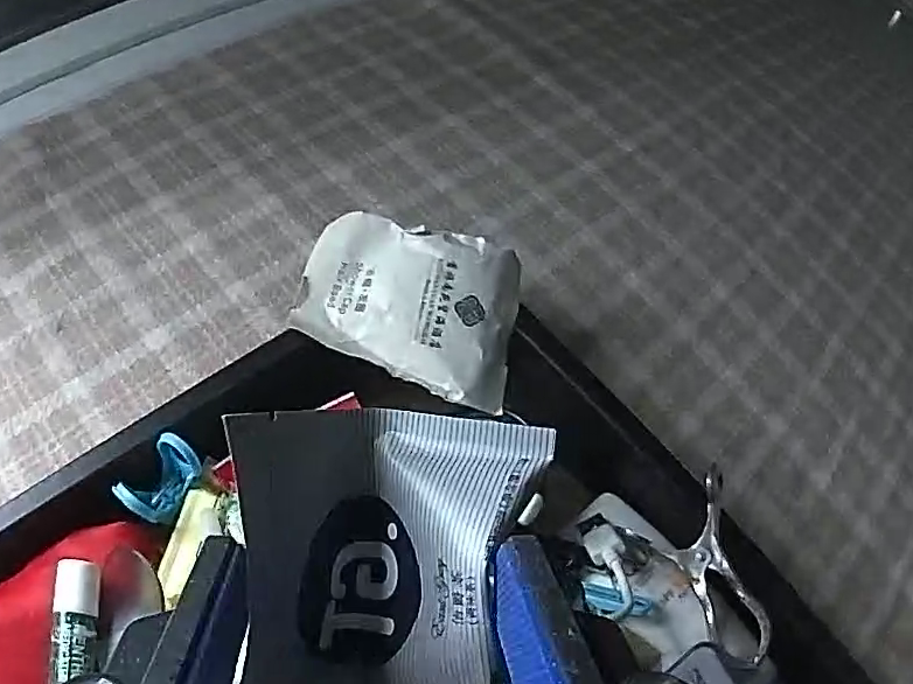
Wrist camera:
1. Facing the camera, which way do I nudge the grey striped sachet located at (383, 580) so it gets nearer the metal clip, my left or right?
left
2. Would shoving the metal clip rightward bring it closer to the middle of the picture?
no
3. With a gradient filter shading the upper part of the frame, which of the white packet located at (412, 305) or the grey striped sachet located at (383, 580) receives heavier shading?
the white packet
